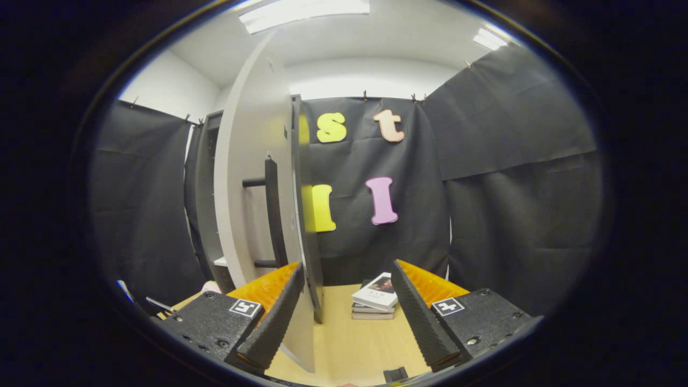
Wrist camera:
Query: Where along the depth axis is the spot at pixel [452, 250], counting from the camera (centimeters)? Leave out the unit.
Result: 87
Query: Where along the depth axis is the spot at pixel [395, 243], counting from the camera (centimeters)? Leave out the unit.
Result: 95
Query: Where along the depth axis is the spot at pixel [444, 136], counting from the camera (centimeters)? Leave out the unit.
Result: 83
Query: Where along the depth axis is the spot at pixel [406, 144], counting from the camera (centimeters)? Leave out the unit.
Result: 96
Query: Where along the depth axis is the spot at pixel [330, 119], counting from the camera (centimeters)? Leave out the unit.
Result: 102
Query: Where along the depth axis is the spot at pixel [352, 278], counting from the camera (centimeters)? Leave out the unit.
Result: 96
